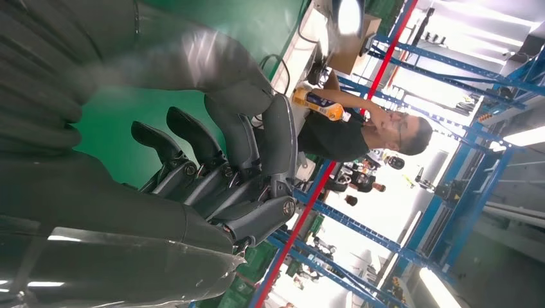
does the orange bottle at 317,104 sit further than 0.66 meters away from the lens
Return a boolean. True
is the camera less than 3 meters away from the point at 356,153
Return a boolean. True
Estimate the distance between the camera and the point at 250,271. (Unit: m) About 2.45 meters
